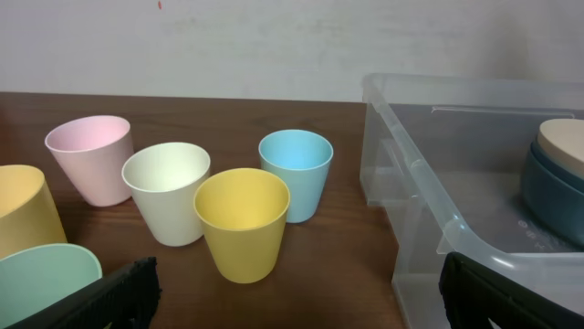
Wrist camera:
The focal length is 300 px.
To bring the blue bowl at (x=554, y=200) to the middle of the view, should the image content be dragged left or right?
Left

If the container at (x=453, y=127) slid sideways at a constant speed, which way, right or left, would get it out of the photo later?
Left

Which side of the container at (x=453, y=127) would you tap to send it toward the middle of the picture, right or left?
Right

